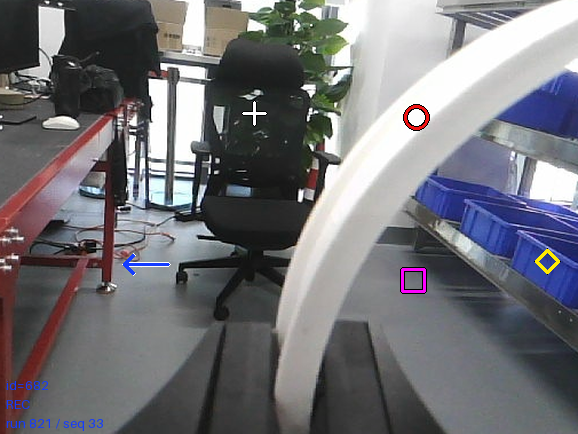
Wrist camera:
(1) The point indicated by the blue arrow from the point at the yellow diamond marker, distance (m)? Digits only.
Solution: 1.92
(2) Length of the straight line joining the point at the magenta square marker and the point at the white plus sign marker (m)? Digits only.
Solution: 1.27
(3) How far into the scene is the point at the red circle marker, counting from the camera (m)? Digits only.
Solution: 0.08
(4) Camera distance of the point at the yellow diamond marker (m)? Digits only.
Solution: 2.13
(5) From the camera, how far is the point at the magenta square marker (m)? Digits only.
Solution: 3.09
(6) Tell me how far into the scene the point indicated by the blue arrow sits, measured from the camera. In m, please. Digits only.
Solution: 2.83
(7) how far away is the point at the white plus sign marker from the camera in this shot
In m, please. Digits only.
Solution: 2.61
